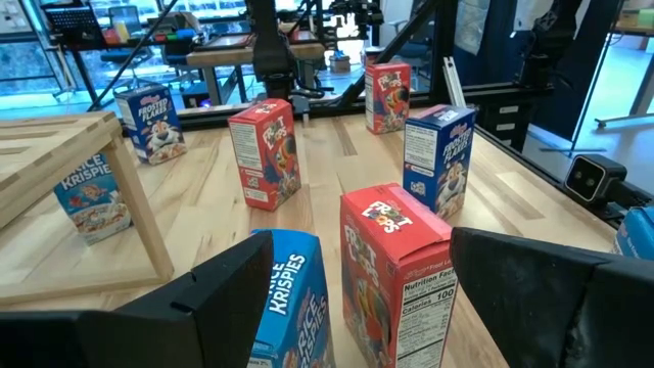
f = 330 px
Lateral shift needed to align the end effector with the blue box at 291,296? A rough figure will do. Tell me briefly.

For the blue box at 291,296: 3cm to the left.

How much more forward travel do the fingers need to be level with the red box at 393,267? A rough figure will do. Tell me briefly.

Approx. 5cm.

Depth estimate for the blue box at 291,296, please. A rough figure will do. Answer in a sentence.

It's roughly 15cm from the lens.

Aligning with the red box at 393,267. Lateral correction? Vertical correction? A rough figure will do. Answer in a sentence.

2cm to the right and 4cm down should do it.

In its own camera frame, must the tool tip rise or drop to point straight at the blue box at 291,296? Answer in a sentence.

Shift down, then it points at the blue box at 291,296.

